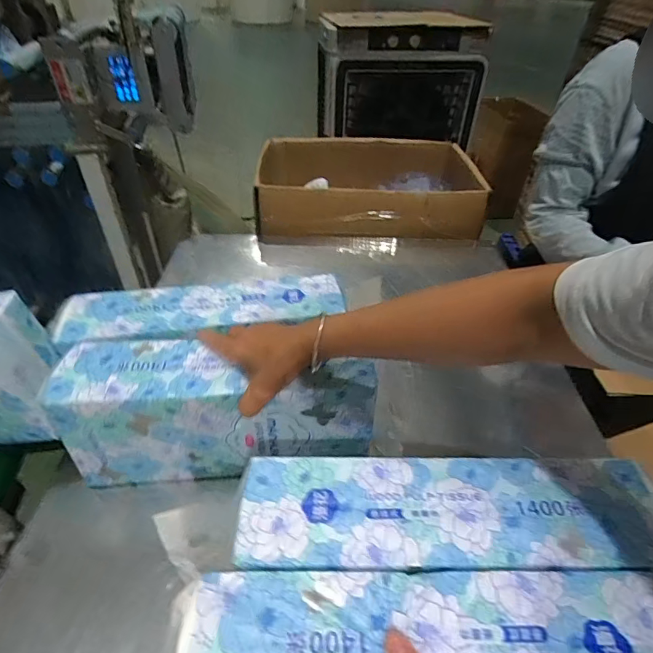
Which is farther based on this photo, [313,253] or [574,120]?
[313,253]

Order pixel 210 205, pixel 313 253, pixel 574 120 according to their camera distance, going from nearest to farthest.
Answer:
pixel 574 120 < pixel 313 253 < pixel 210 205

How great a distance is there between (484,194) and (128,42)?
86.4 centimetres

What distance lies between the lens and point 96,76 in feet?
3.131

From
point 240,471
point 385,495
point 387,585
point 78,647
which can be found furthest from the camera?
point 240,471

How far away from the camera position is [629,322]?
25.9 centimetres

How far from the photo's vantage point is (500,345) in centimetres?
34.3

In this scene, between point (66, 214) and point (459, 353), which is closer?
point (459, 353)

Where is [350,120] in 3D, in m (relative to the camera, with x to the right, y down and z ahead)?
(0.106, -0.901, 1.839)

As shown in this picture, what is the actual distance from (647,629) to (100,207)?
130.9 centimetres

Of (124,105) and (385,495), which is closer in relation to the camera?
(385,495)

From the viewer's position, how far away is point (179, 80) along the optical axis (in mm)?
1017

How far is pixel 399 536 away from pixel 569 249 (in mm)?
655

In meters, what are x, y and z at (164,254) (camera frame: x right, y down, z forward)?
(-0.607, -0.268, 1.577)

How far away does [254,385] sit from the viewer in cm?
40.8

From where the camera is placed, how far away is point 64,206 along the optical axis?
3.829ft

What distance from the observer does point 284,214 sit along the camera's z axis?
96.1cm

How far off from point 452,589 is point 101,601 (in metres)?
0.340

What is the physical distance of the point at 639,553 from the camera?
0.319 meters

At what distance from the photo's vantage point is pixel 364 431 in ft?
1.587

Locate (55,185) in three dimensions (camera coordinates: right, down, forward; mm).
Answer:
(-695, -362, 1080)

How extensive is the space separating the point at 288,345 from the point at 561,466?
26.9 cm

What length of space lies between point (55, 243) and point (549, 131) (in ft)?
4.216
